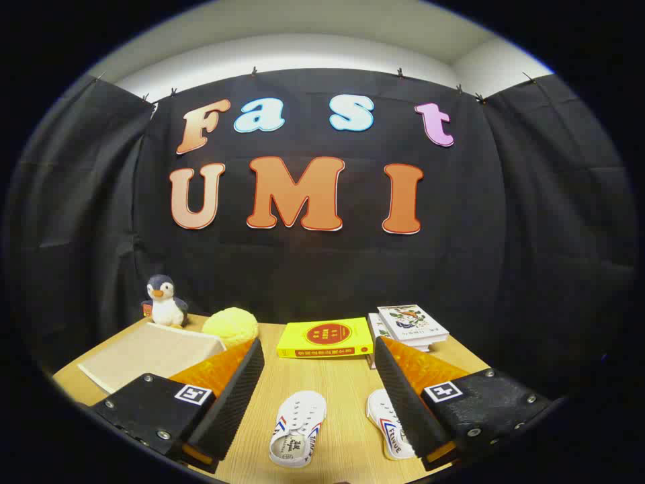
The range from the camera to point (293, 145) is 78.7 centimetres.
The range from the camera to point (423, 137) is 78.1 centimetres.
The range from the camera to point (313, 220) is 80.2 centimetres.
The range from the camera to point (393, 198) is 79.8 centimetres.
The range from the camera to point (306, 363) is 48.9 centimetres.
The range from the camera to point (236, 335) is 50.0 centimetres.
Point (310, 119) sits 78.2 centimetres from the camera.
